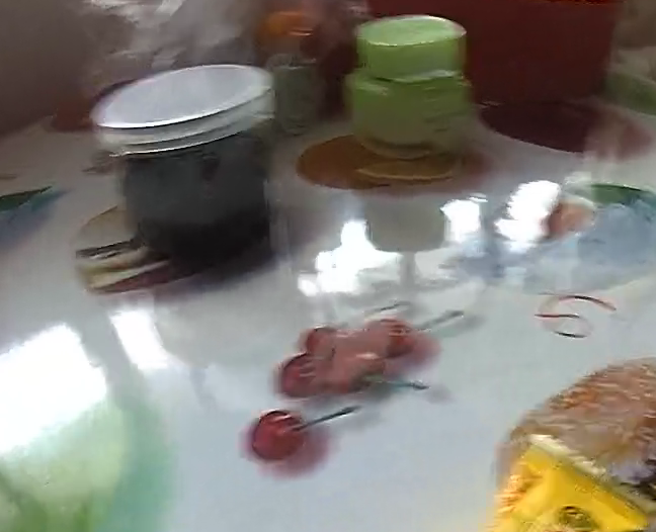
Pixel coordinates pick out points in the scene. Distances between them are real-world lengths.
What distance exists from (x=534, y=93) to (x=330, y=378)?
264 mm

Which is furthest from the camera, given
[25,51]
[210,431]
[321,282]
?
[25,51]

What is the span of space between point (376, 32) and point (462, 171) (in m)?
0.083

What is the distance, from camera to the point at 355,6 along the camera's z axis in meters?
0.349

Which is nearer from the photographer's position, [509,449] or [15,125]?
[509,449]

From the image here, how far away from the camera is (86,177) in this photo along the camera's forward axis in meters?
0.324

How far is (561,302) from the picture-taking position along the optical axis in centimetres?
21.4

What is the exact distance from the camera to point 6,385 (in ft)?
0.660

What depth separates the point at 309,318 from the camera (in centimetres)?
21.5

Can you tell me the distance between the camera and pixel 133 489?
16.3 centimetres

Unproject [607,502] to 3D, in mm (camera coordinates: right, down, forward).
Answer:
(68, 57, 133)

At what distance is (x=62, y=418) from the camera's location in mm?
187

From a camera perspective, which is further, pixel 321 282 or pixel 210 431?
pixel 321 282

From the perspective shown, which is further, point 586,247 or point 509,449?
point 586,247

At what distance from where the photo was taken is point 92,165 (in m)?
0.334

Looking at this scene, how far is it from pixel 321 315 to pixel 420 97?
134 millimetres

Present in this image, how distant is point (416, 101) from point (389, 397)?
0.165m

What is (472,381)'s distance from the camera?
18.6 centimetres

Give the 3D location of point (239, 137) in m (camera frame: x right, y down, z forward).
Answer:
(-0.036, -0.052, 0.243)

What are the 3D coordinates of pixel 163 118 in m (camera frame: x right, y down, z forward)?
(-0.063, -0.057, 0.227)

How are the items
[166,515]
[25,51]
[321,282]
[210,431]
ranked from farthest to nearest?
[25,51]
[321,282]
[210,431]
[166,515]

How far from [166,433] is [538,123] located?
0.270 metres

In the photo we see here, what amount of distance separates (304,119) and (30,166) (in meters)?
0.168
